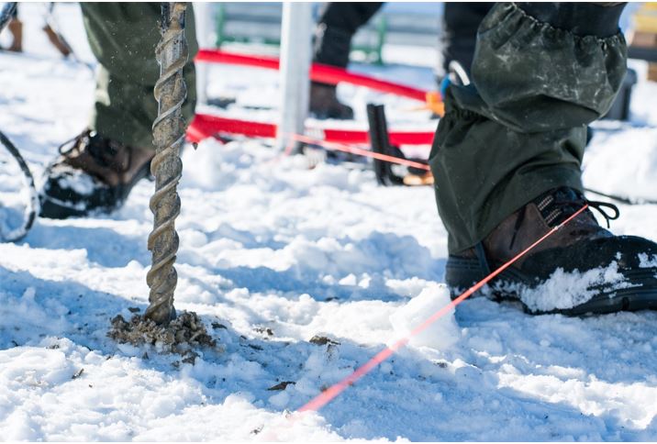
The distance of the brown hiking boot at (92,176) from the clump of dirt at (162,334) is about 2.3 ft.
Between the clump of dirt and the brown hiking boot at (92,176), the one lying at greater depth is the brown hiking boot.
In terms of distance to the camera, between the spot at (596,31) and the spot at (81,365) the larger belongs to the spot at (596,31).
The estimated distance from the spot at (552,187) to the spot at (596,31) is 0.8 ft.
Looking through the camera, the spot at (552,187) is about 6.0 ft away.
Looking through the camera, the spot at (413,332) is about 5.5 ft away.
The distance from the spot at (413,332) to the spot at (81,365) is 1.4 ft.
